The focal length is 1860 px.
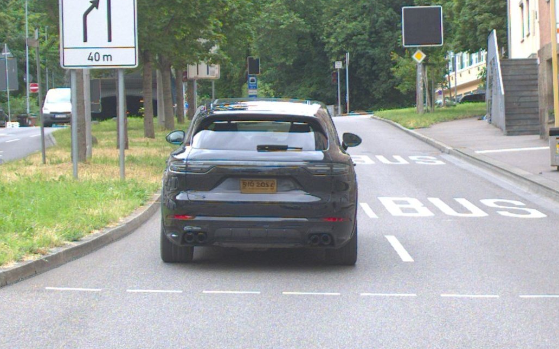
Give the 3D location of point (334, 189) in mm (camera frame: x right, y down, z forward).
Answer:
(519, 141, 17459)

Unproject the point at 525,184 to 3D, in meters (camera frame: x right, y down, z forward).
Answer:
(4.38, 0.17, 33.04)

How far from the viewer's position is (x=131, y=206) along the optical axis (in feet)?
76.1

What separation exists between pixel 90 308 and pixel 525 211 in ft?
41.9

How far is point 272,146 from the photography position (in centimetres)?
1754

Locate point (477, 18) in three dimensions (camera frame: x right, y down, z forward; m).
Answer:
(7.61, -5.98, 71.26)

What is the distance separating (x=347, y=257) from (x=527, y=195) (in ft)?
41.4

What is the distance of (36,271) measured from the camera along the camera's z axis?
56.1 feet

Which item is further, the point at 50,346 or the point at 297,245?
the point at 297,245

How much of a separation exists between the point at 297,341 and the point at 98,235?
22.4ft

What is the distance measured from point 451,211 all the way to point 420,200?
1702mm

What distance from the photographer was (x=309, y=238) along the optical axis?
17415mm

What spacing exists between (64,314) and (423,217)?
10.9 metres

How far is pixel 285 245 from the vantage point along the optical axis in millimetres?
17538

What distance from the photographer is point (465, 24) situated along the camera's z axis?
7632 centimetres

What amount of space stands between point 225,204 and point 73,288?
181 centimetres

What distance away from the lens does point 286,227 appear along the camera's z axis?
17424 millimetres

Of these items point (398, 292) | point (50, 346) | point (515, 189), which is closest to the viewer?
point (50, 346)

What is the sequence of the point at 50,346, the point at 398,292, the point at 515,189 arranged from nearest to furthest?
the point at 50,346 < the point at 398,292 < the point at 515,189

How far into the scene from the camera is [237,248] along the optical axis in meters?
17.6

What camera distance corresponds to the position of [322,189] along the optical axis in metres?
17.5
